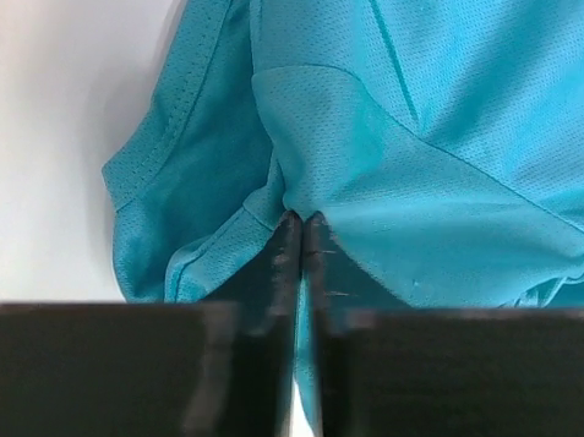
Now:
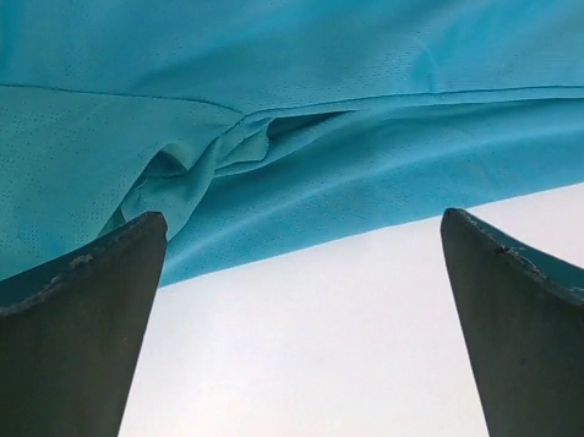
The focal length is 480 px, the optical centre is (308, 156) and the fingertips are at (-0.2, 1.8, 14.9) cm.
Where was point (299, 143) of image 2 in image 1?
out of view
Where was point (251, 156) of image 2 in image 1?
[577, 274]
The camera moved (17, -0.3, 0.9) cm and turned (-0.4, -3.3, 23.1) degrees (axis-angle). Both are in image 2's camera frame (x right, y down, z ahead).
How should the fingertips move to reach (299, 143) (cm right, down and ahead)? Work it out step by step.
In image 1: out of view, so can't triangulate
Depth ~ 20.9 cm
Right of the camera = (x - centre x) * depth / focal length = (299 - 308) * 20.9 / 480 = -0.4 cm
Down from the camera = (y - centre y) * depth / focal length = (143 - 156) * 20.9 / 480 = -0.6 cm
Offset = (right, down, depth) - fingertips = (-0.4, -0.6, 20.9) - (-0.2, 1.8, 14.9) = (-0.2, -2.4, 6.0) cm
Is that point where the fingertips would close? no
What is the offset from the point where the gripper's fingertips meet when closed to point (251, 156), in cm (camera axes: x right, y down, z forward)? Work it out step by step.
In image 1: (577, 274)
Lens distortion: small
Corrected for the turn = (577, 274) rotated by (0.4, 3.3, -23.1) degrees = (639, 150)
Parallax in x = 639 - 251 = 388 px
Pixels from centre = 639 - 308 = 331 px
Depth = (focal length * move right - pixels from centre * move ahead) / parallax = (480 * 17 - 331 * 0.9) / 388 = (8160 - 297.9) / 388 = 7862.1 / 388 = 20.3 cm
Right of the camera = (x - centre x) * depth / focal length = (251 - 308) * 20.3 / 480 = -2.4 cm
Down from the camera = (y - centre y) * depth / focal length = (156 - 156) * 20.3 / 480 = 0.0 cm
Offset = (right, down, depth) - fingertips = (-2.4, 0.0, 20.3) - (-0.2, 1.8, 14.9) = (-2.2, -1.8, 5.4) cm
Is that point where the fingertips would close? no
